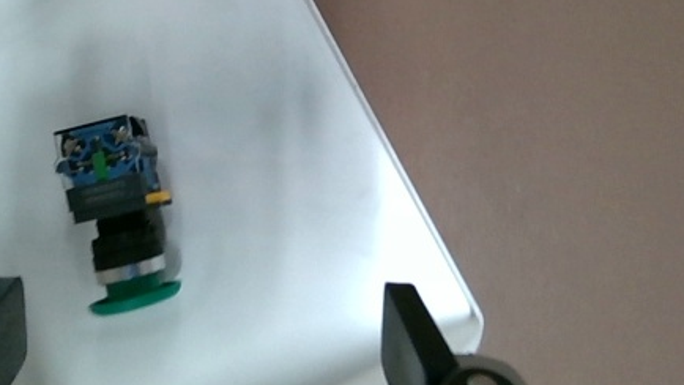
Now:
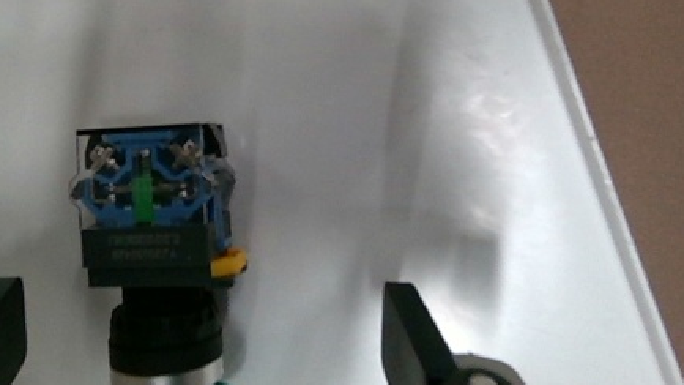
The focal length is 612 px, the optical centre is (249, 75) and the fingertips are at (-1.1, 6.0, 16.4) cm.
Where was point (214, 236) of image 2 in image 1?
[145, 180]
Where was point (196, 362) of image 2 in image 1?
[146, 254]
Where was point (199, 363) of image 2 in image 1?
[148, 256]
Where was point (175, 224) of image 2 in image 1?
[121, 175]
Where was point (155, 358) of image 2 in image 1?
[120, 255]
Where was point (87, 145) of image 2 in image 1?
[61, 140]
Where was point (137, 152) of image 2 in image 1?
[92, 138]
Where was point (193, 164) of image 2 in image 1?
[126, 140]
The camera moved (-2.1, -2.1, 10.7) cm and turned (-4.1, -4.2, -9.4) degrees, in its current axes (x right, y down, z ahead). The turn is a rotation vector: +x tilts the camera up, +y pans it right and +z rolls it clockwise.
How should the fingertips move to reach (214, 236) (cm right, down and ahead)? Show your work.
In image 1: (145, 180)
Lens distortion: small
With the camera's turn undone = (145, 180) rotated by (4.1, 4.2, 9.4) degrees = (179, 120)
Parallax in y = 120 − 236 = -116 px
Pixels from centre = 120 − 75 = 45 px
Depth = (focal length × move down − pixels from centre × move ahead) / parallax = (612 × (-2.1) − 45 × 10.7) / (-116) = (-1285.2 − 481.5) / (-116) = -1766.7 / (-116) = 15.2 cm
Right of the camera = (x − centre x) × depth / focal length = (214 − 249) × 15.2 / 612 = -0.9 cm
Down from the camera = (y − centre y) × depth / focal length = (236 − 75) × 15.2 / 612 = 4.0 cm
Offset = (right, down, depth) − fingertips = (-0.9, 4.0, 15.2) − (-1.1, 6.0, 16.4) = (0.2, -2.0, -1.2) cm
Between the fingers? no
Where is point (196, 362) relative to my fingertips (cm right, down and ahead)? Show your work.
In image 1: (146, 254)
Lens distortion: small
With the camera's turn undone = (146, 254) rotated by (4.1, 4.2, 9.4) degrees = (169, 191)
Parallax in y = 191 − 362 = -171 px
Pixels from centre = 191 − 75 = 116 px
Depth = (focal length × move down − pixels from centre × move ahead) / parallax = (612 × (-2.1) − 116 × 10.7) / (-171) = (-1285.2 − 1241.2) / (-171) = -2526.4 / (-171) = 14.8 cm
Right of the camera = (x − centre x) × depth / focal length = (196 − 249) × 14.8 / 612 = -1.3 cm
Down from the camera = (y − centre y) × depth / focal length = (362 − 75) × 14.8 / 612 = 6.9 cm
Offset = (right, down, depth) − fingertips = (-1.3, 6.9, 14.8) − (-1.1, 6.0, 16.4) = (-0.2, 0.9, -1.6) cm
Between the fingers? yes
